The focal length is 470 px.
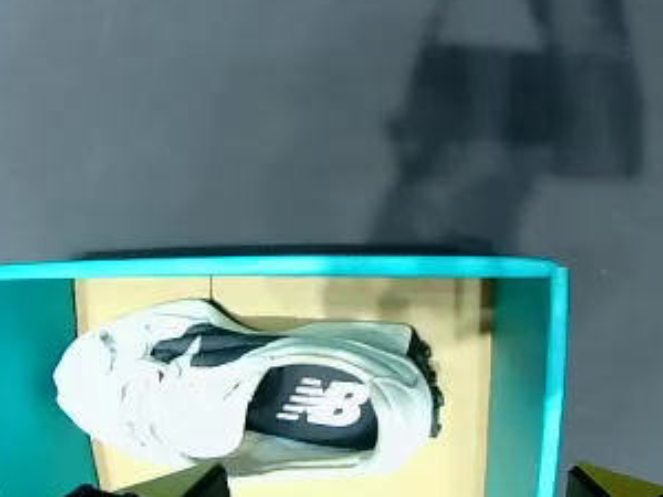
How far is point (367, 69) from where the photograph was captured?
345mm

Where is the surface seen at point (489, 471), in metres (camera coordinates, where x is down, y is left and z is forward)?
(0.165, -0.113, 0.304)

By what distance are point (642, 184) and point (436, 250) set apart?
0.18m

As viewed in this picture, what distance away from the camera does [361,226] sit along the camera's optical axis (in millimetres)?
342

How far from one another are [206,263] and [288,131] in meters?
0.17

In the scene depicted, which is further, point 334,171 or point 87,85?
point 87,85

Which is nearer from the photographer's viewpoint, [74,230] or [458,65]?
[458,65]

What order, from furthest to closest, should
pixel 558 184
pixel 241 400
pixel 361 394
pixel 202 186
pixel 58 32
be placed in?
pixel 58 32
pixel 202 186
pixel 558 184
pixel 361 394
pixel 241 400

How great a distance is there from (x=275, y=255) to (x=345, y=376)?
0.362 feet

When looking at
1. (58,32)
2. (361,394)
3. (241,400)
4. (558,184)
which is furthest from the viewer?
(58,32)

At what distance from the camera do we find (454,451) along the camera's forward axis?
12.71 inches

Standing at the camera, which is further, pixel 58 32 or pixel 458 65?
pixel 58 32

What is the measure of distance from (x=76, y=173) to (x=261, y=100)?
0.19 meters

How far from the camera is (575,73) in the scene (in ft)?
1.04

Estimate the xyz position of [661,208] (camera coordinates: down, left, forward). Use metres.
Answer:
(-0.039, -0.257, 0.303)

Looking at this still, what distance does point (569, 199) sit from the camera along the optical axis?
0.32 m

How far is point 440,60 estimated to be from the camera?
0.34m

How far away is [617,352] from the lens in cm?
30.6

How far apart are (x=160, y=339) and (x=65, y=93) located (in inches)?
11.17

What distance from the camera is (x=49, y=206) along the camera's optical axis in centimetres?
39.4

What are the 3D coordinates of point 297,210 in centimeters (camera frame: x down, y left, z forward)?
(-2.8, 2.6, 35.0)

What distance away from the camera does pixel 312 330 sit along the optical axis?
31.9 cm

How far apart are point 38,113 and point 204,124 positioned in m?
0.21
